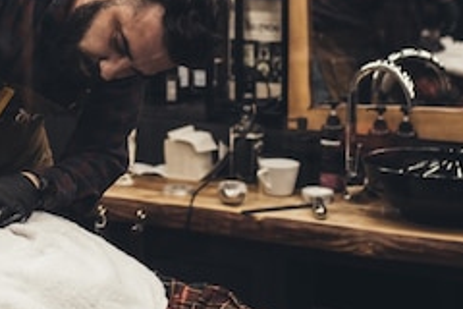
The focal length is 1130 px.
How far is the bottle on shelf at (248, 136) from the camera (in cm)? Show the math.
Opposite edges: (250, 98), (242, 181)
True span ≈ 23.7 cm
Span in pixels = sqrt((250 - 242)^2 + (181 - 98)^2) = 83 px
Distance = focal length * true span / span in pixels = 1130 * 23.7 / 83 = 322.7 cm
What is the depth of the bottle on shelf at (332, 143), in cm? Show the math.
Opposite edges: (333, 105), (335, 193)
True span ≈ 24.8 cm
Span in pixels = sqrt((335 - 333)^2 + (193 - 105)^2) = 88 px
Distance = focal length * true span / span in pixels = 1130 * 24.8 / 88 = 318.5 cm
